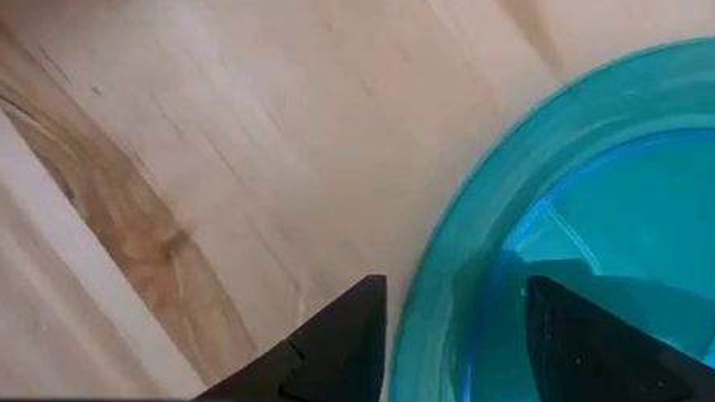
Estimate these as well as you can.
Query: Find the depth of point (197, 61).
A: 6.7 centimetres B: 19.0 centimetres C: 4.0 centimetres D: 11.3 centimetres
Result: D: 11.3 centimetres
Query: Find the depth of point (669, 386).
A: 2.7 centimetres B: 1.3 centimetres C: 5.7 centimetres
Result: C: 5.7 centimetres
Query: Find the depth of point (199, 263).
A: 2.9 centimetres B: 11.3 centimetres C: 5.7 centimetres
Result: B: 11.3 centimetres
